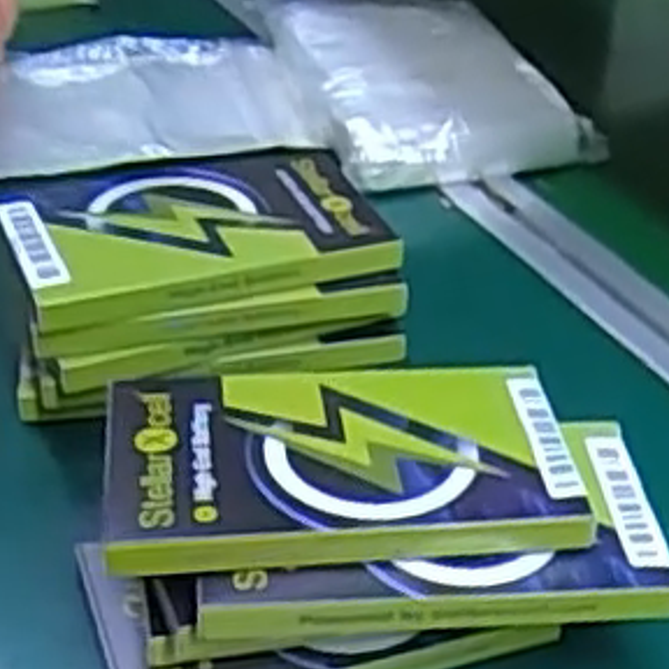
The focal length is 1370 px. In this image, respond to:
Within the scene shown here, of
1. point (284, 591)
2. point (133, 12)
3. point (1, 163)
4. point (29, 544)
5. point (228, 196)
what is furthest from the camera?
point (133, 12)

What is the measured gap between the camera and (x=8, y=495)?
48.5 centimetres

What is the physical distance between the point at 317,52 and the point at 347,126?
0.07 meters

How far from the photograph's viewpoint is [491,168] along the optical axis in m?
0.67

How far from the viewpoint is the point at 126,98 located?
2.368 ft

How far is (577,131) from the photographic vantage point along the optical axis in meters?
0.68

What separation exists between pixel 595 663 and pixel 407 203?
29.5 centimetres

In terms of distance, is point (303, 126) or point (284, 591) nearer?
point (284, 591)

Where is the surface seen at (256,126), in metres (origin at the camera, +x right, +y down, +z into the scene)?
(-0.039, -0.104, 0.692)

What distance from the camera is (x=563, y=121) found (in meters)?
0.68

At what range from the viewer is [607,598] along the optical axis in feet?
1.24

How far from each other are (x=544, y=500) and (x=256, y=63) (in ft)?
1.42

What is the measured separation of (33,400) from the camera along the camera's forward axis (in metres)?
0.50

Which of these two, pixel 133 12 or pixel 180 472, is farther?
pixel 133 12

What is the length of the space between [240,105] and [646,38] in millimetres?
480

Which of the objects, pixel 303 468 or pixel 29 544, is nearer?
pixel 303 468

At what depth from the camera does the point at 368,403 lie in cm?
42.5

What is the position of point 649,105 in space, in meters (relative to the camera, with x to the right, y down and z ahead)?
(0.273, -0.199, 1.174)

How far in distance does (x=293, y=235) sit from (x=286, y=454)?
12.8cm

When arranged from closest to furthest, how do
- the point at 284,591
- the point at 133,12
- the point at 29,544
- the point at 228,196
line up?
the point at 284,591 → the point at 29,544 → the point at 228,196 → the point at 133,12

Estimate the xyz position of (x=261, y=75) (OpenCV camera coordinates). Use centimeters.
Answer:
(-3.9, -13.9, 73.9)

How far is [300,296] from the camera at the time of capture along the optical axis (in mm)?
499

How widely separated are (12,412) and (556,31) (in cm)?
70.3
